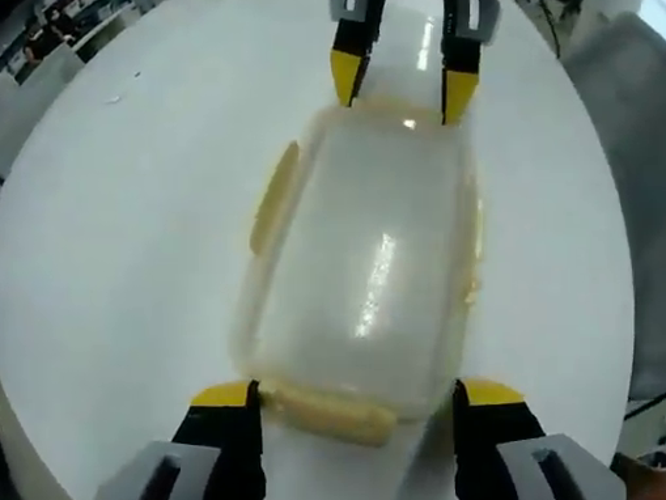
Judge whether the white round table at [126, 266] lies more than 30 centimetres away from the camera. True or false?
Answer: false
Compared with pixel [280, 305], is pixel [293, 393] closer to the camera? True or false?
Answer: true
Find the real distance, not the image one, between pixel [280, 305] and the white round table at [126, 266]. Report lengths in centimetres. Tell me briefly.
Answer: Best guess: 12.0 centimetres.
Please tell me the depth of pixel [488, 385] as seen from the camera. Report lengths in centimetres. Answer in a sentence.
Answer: It's roughly 8.8 centimetres from the lens.
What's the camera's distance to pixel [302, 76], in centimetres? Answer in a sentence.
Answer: Its depth is about 20.5 centimetres.
